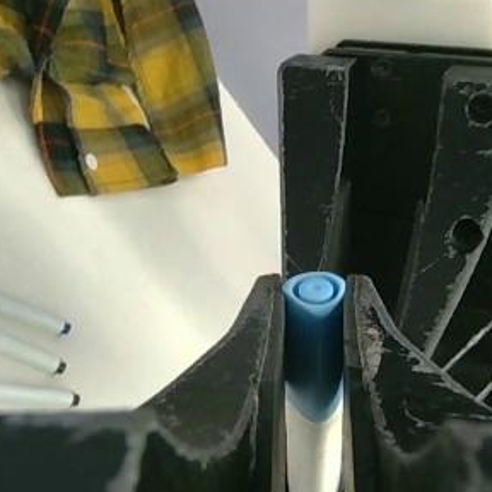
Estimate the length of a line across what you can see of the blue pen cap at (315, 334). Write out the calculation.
Physical size ≈ 3.1 cm
Endpoints: (315, 272), (315, 421)
Apparent size = 421 - 272 = 149 px
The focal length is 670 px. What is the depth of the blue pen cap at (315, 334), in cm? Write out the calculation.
Distance from the camera = focal length × physical size / apparent size = 670 × 3.1 / 149 = 13.9 cm
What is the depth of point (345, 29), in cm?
19.9
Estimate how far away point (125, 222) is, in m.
0.495
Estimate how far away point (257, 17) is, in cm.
78.6
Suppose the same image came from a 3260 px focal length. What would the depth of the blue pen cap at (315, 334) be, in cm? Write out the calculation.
Distance from the camera = focal length × physical size / apparent size = 3260 × 3.1 / 149 = 67.8 cm
